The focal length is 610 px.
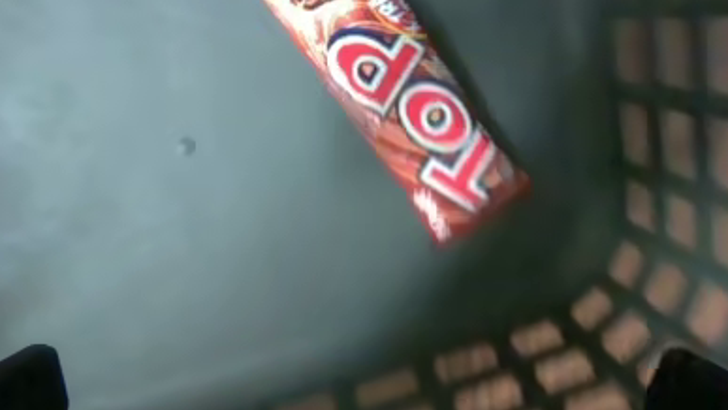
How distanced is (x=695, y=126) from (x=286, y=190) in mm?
166

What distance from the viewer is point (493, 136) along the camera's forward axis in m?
0.267

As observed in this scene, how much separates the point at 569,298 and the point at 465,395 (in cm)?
7.1

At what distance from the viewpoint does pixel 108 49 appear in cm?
22.7

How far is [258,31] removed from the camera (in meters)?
0.236

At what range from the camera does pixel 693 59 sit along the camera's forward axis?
234mm

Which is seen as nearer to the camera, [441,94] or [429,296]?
[441,94]

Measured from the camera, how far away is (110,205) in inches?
9.61

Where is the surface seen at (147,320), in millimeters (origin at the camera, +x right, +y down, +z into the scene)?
(-92, 49, 259)

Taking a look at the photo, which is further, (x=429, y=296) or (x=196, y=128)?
(x=429, y=296)

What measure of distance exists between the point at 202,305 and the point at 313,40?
4.78 inches

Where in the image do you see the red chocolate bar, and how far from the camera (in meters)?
(356, 25), 0.227 meters

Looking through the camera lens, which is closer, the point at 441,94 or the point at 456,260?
the point at 441,94

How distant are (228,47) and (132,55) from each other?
0.120ft

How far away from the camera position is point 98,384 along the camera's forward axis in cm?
26.2

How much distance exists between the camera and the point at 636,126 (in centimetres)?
26.6

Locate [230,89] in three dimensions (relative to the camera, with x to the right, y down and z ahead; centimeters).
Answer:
(-5.3, -4.6, 24.0)

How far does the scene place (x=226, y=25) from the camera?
0.233 m
